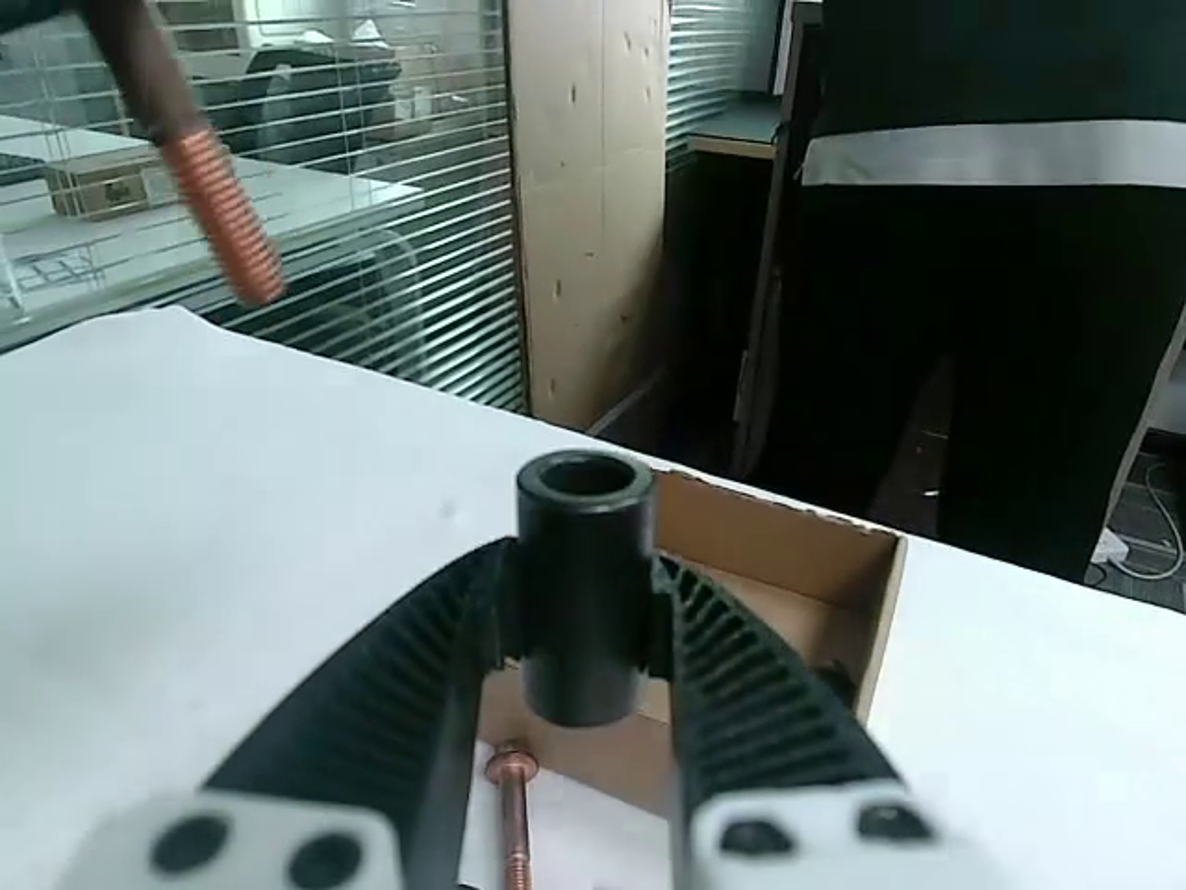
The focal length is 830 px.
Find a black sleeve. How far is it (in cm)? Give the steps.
Pixel: (584, 651)
Endpoints: (577, 449), (598, 726)
Span in the image = √((598 − 577)² + (726 − 449)²) = 278 px
True span ≈ 4.6 cm
Distance = focal length × true span / span in the image = 830 × 4.6 / 278 = 13.7 cm
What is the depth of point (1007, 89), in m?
0.73
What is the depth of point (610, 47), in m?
1.29
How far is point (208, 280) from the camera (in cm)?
89.3
